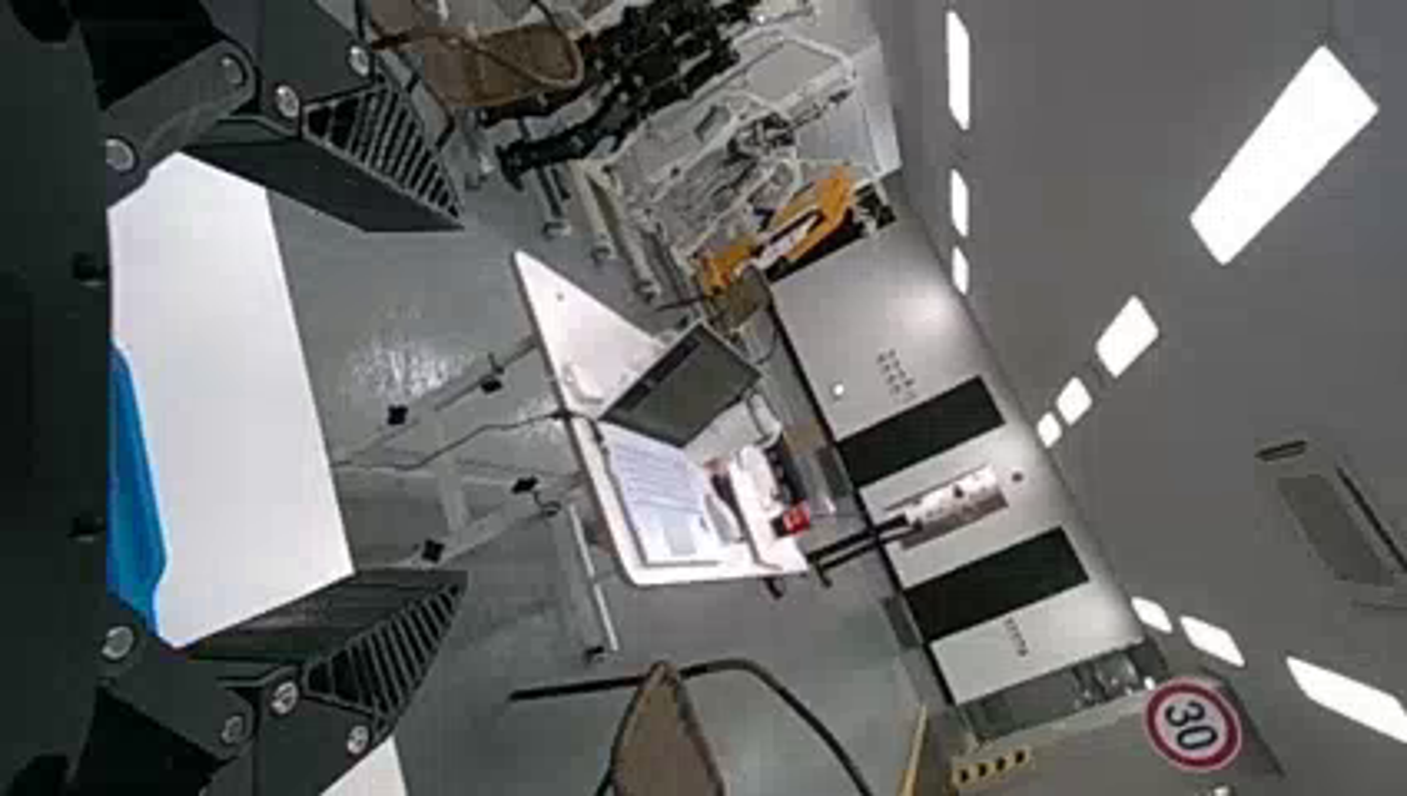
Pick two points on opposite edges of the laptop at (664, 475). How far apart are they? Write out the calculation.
Physical size ≈ 36.4 cm
Opposite edges: (648, 562), (691, 330)
Apparent size = √((691 - 648)² + (562 - 330)²) = 236 px
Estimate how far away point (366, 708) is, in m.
0.140
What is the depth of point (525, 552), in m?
2.136
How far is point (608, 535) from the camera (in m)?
1.036
